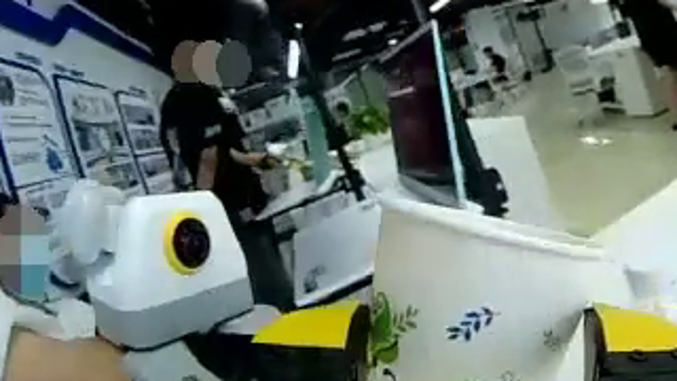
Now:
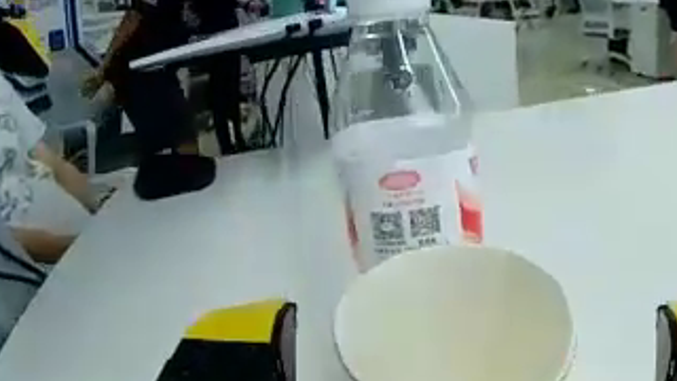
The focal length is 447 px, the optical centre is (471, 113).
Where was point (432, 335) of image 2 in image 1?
out of view
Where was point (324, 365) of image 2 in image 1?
out of view
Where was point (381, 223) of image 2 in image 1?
hidden
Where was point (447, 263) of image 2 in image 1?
out of view
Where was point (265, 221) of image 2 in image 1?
out of view
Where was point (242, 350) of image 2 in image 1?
on the gripper
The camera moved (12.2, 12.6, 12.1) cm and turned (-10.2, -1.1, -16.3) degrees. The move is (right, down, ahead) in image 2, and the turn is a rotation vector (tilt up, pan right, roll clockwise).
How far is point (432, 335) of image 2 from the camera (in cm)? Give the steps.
Match in image 1: out of view, so can't triangulate
Estimated depth: about 11.7 cm
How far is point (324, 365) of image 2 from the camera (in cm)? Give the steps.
Match in image 1: out of view, so can't triangulate
Estimated depth: about 18.7 cm
